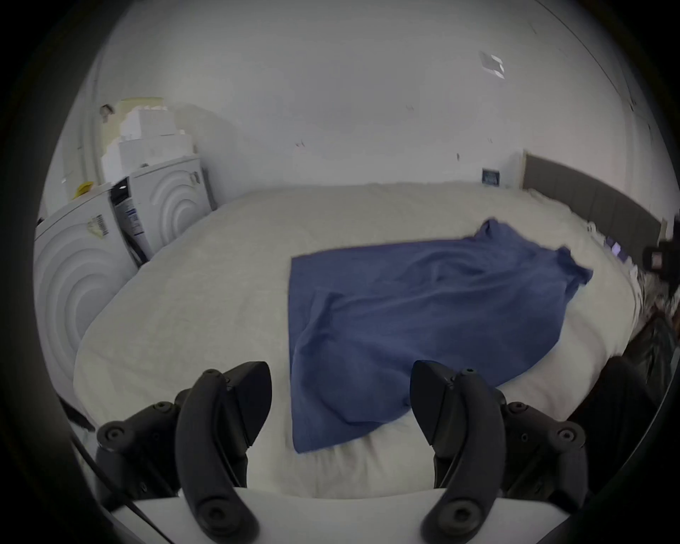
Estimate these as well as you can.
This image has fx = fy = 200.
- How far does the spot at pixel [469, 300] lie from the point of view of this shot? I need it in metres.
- 0.262 m
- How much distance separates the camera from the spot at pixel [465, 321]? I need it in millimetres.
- 231 mm
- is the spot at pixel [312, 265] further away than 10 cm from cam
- yes
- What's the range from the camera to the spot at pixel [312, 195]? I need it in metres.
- 0.816 m
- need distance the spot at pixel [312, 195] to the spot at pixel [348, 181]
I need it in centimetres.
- 40.5 cm
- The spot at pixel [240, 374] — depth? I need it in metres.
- 0.079 m
